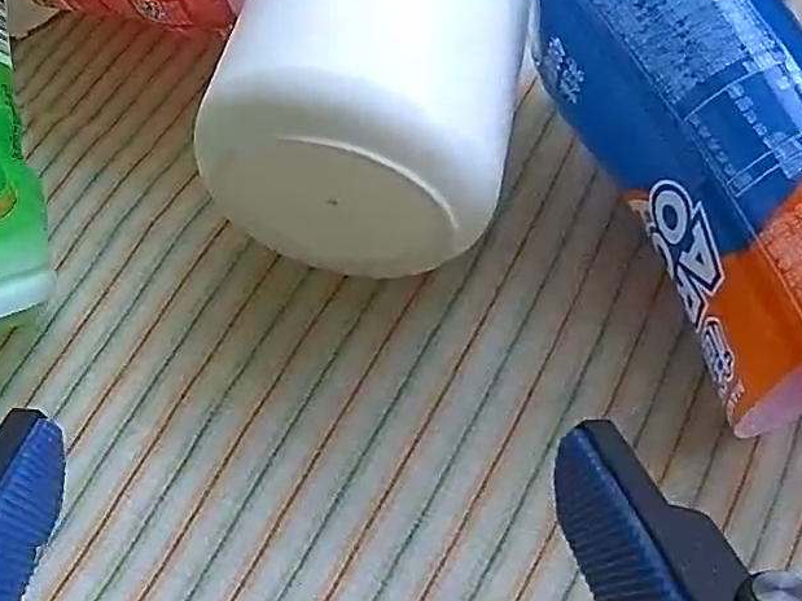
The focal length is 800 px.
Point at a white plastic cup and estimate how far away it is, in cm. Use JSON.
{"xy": [364, 87], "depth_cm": 15.0}
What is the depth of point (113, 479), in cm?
18.3
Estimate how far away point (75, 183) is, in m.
0.23
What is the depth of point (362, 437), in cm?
17.9
